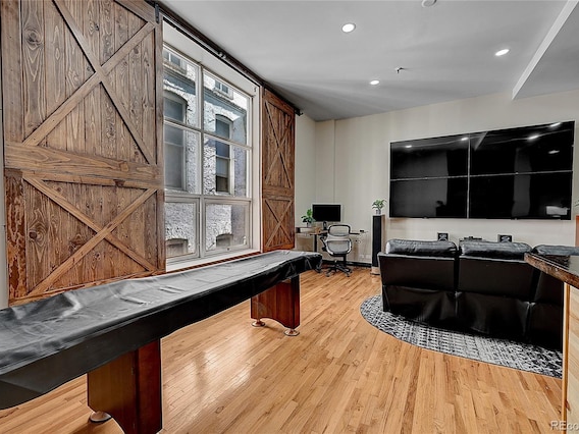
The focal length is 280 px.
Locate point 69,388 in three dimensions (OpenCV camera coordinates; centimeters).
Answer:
(-151, 118, 192)

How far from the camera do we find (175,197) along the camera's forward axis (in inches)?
132

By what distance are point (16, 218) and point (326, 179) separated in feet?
17.7

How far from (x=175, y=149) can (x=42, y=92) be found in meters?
1.45

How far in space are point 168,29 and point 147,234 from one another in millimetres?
2245

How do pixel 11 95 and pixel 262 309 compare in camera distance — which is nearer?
pixel 11 95

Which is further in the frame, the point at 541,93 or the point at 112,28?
the point at 541,93

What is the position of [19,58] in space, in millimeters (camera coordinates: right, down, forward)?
(-1864, -1096, 1928)

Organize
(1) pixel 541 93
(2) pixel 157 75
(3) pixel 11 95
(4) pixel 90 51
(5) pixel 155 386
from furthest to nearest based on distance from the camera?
(1) pixel 541 93 → (2) pixel 157 75 → (4) pixel 90 51 → (3) pixel 11 95 → (5) pixel 155 386

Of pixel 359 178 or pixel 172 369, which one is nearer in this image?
pixel 172 369

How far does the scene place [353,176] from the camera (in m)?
6.18

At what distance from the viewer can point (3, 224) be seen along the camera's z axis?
1901 mm

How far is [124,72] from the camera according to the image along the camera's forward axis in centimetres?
260

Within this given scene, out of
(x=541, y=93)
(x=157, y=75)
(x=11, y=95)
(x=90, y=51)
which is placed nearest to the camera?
(x=11, y=95)

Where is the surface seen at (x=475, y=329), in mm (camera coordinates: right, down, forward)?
(1781, 1079, 2656)

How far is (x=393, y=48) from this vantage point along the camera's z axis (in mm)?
3460

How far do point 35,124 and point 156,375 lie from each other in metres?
1.96

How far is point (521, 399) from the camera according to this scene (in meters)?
1.75

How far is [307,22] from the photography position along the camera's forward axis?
302 cm

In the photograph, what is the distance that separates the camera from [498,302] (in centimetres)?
253

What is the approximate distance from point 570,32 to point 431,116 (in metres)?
2.50

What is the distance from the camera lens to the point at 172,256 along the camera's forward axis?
342 centimetres

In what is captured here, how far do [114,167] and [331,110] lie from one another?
4.42 m
